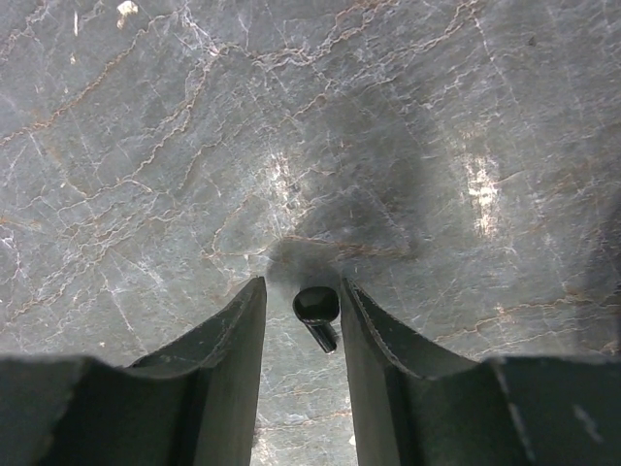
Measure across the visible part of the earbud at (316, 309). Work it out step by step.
True span ≈ 2.4 cm
Edge pixels: (316, 286), (316, 341)
Span in the image = 341 - 286 = 55 px
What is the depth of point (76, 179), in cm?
16.5
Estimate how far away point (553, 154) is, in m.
0.121
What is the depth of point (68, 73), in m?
0.150
